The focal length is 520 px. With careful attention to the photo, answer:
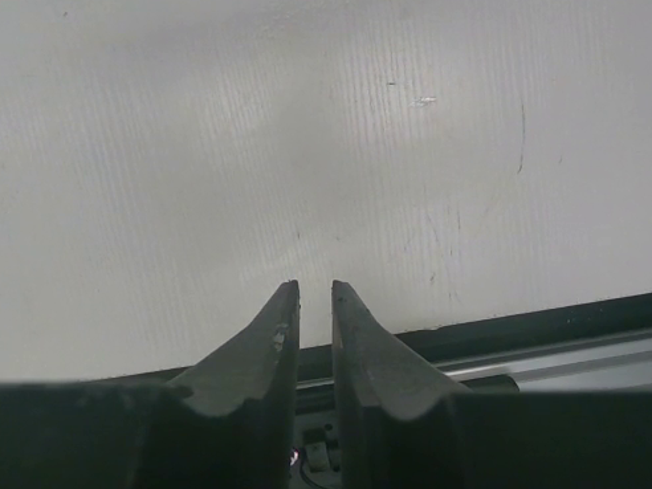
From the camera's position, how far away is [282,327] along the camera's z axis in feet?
0.349

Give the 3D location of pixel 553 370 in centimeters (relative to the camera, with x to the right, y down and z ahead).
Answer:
(17.7, 9.8, 40.5)

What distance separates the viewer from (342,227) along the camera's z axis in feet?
1.207

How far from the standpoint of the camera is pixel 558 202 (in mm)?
367

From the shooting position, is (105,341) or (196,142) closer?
(196,142)

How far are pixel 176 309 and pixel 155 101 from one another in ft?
0.493

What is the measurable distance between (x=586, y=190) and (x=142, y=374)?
1.167 ft

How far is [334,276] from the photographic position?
37.9 cm

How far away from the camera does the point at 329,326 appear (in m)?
0.391

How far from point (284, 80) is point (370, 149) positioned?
0.074 meters

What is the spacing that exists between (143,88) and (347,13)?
5.58 inches

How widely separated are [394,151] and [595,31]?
0.495ft

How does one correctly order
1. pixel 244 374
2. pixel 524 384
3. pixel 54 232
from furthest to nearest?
pixel 524 384, pixel 54 232, pixel 244 374

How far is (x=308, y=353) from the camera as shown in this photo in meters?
0.400

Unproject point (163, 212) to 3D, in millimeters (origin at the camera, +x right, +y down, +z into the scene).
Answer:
(-114, -22, 362)

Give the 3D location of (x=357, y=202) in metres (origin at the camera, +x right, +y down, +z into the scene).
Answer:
(0.022, -0.030, 0.363)

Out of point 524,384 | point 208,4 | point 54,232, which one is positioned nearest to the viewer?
point 208,4

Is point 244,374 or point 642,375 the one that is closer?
point 244,374

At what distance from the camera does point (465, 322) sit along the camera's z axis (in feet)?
1.289

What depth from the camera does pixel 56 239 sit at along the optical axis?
0.365 metres

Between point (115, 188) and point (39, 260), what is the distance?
8.1 centimetres

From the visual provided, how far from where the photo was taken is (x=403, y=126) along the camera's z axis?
1.142ft

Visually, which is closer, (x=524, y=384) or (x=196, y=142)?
(x=196, y=142)
